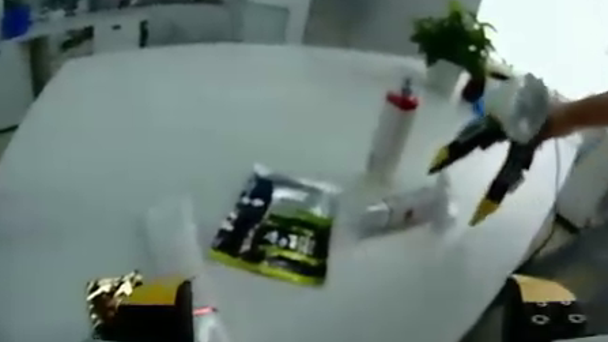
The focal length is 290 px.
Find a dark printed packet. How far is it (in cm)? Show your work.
Pixel: (276, 229)
Opposite edges: (231, 212), (330, 238)
Size in the image = √((330 - 231)² + (238 - 212)²) = 102 px
Actual size ≈ 11.1 cm
Distance = focal length · actual size / size in the image = 290 · 11.1 / 102 = 31.6 cm
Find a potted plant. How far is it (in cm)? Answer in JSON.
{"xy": [452, 41], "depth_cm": 95.6}
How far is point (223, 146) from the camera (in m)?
0.41
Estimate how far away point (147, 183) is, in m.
0.30
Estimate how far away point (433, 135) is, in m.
0.64
